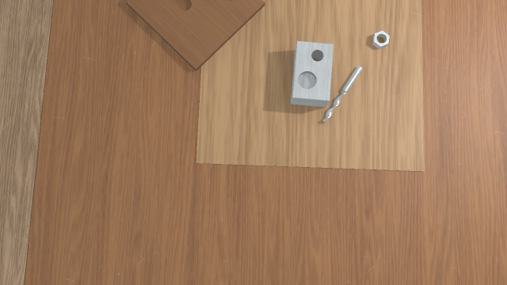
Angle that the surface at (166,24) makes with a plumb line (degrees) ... 90
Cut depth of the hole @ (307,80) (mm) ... 8
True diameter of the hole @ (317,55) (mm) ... 15
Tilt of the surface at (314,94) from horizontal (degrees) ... 1
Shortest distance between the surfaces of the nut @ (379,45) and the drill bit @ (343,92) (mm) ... 36
